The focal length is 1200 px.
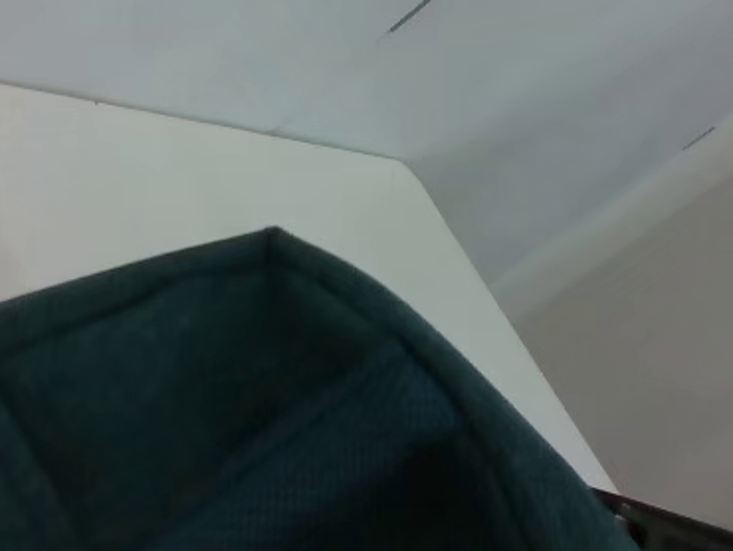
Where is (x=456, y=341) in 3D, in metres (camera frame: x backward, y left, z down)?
(-0.787, -0.058, 0.043)

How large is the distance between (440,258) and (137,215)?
33.2 centimetres

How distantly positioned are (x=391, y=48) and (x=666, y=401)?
3.217 ft

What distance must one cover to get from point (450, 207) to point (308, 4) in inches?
18.26

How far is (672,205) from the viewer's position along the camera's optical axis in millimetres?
1520

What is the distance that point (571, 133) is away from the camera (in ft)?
3.434

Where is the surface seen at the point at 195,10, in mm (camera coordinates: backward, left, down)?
(-566, 81, -126)

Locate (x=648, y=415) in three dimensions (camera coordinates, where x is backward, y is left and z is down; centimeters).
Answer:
(-158.5, -36.3, 17.9)

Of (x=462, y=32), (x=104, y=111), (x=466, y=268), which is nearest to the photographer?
(x=104, y=111)

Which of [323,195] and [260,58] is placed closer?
[260,58]

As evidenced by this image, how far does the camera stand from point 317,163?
0.779m

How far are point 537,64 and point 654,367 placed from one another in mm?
806

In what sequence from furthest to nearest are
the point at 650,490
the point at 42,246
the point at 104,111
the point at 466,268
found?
the point at 650,490 > the point at 466,268 > the point at 104,111 > the point at 42,246

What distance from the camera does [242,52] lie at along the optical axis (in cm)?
62.8

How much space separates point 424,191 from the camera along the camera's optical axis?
3.011 ft

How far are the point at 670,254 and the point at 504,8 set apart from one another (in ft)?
2.883

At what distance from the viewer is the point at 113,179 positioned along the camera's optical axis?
1.863 feet

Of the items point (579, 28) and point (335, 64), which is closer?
point (335, 64)

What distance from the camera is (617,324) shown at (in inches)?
62.77

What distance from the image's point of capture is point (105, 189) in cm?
55.5

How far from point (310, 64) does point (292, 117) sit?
0.060 metres

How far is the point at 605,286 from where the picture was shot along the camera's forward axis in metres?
1.596

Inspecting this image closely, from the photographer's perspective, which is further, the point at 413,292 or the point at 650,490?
the point at 650,490
